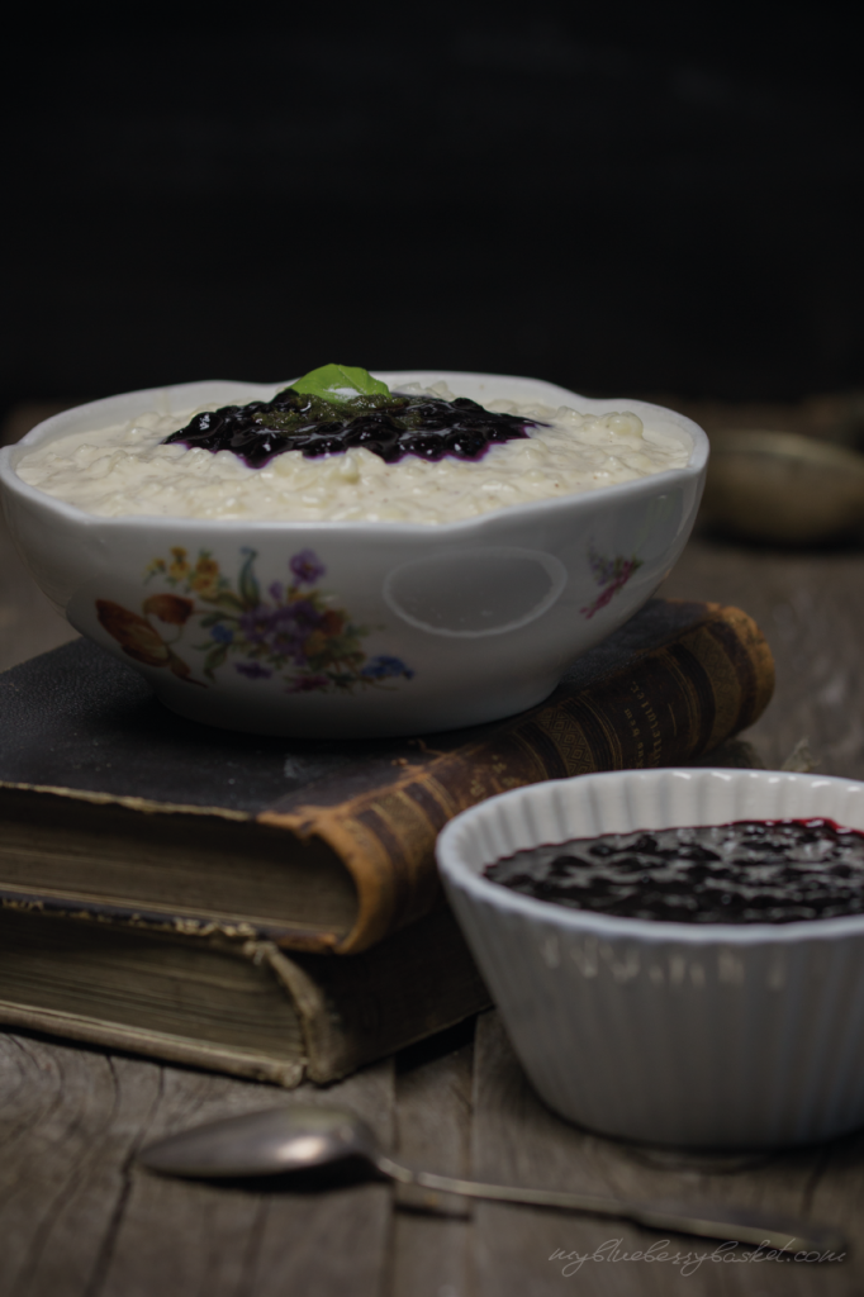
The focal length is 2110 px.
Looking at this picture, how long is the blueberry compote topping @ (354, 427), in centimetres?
Roughly 8.3cm.
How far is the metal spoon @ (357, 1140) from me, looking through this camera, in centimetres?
Estimated at 38.8cm.
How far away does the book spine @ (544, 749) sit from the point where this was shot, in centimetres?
Around 47.7cm.
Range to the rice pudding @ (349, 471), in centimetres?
44.3cm, roughly.
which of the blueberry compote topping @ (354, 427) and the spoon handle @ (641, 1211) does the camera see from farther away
The more distant is the blueberry compote topping.
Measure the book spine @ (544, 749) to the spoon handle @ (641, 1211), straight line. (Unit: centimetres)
The distance is about 13.0cm.
